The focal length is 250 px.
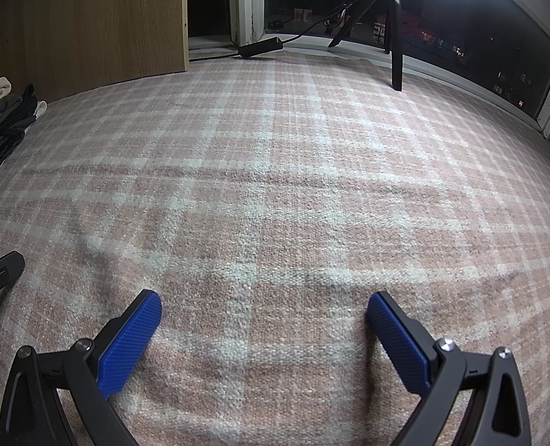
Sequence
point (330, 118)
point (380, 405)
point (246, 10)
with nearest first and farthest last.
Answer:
point (380, 405) → point (330, 118) → point (246, 10)

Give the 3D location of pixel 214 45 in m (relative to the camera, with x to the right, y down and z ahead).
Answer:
(-0.105, -0.324, 0.358)

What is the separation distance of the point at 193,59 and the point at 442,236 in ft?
1.339

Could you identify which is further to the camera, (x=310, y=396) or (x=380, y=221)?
(x=380, y=221)

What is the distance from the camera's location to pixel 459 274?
0.117 meters

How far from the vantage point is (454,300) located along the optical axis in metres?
0.108

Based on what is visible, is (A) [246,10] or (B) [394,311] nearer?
(B) [394,311]

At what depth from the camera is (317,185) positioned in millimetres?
153

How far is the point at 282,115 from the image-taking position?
0.671 feet

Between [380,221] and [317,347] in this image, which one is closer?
[317,347]

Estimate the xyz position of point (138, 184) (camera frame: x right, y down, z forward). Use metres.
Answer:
(-0.093, -0.027, 0.152)

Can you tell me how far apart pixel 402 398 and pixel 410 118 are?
0.251 meters

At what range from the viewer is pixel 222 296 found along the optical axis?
0.364 feet

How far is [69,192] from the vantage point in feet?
0.487

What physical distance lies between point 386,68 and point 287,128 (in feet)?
0.988

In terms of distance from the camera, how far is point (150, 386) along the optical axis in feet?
0.270

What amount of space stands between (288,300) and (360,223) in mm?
61

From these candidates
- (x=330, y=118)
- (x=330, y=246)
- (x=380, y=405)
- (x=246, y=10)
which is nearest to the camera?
(x=380, y=405)

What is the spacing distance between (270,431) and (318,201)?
0.123 m

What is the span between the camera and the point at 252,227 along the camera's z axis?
0.134 meters

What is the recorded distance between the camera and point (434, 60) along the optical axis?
1.308 feet

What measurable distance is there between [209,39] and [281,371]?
51.1cm

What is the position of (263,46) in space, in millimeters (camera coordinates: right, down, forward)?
(-13, -270, 311)
